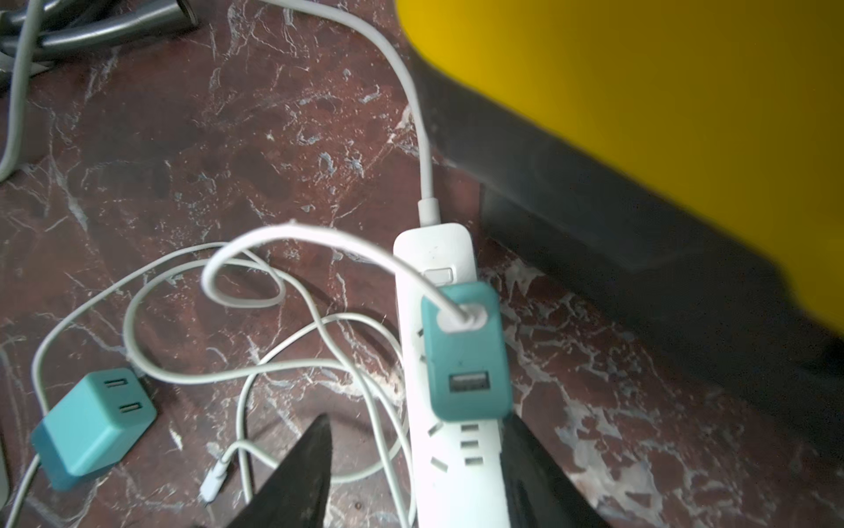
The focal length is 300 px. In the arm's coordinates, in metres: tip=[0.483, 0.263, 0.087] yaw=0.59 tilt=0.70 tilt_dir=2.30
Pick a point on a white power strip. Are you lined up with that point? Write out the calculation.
White power strip: at (449, 456)
Where the gripper would land if lowered straight down: (426, 400)
Error right in the image ≈ 0.010 m
Error up in the image ≈ -0.022 m
Image right, in the arm's axes = (cos(yaw), sin(yaw)) = (cos(0.59), sin(0.59)) = (0.831, 0.556)
Image up, in the arm's axes = (-sin(yaw), cos(yaw)) = (-0.556, 0.831)
Move = error right · image right + error up · image up = 0.010 · (0.831, 0.556) + (-0.022) · (-0.556, 0.831) = (0.021, -0.013) m
New position = tip + move = (0.483, 0.263) + (0.021, -0.013) = (0.504, 0.250) m
Length of the move = √(0.021² + (-0.013)²) = 0.025 m
Lined up (within 0.02 m)? 0.025 ≥ 0.02, so no
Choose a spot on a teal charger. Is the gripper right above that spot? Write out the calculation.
Teal charger: at (466, 357)
Where the gripper would land if lowered straight down: (426, 400)
Error right in the image ≈ 0.016 m
Error up in the image ≈ 0.020 m
Image right, in the arm's axes = (cos(yaw), sin(yaw)) = (cos(0.59), sin(0.59)) = (0.831, 0.556)
Image up, in the arm's axes = (-sin(yaw), cos(yaw)) = (-0.556, 0.831)
Move = error right · image right + error up · image up = 0.016 · (0.831, 0.556) + 0.020 · (-0.556, 0.831) = (0.002, 0.026) m
New position = tip + move = (0.483, 0.263) + (0.002, 0.026) = (0.485, 0.289) m
Length of the move = √(0.002² + 0.026²) = 0.026 m
Lined up (within 0.02 m)? 0.026 ≥ 0.02, so no
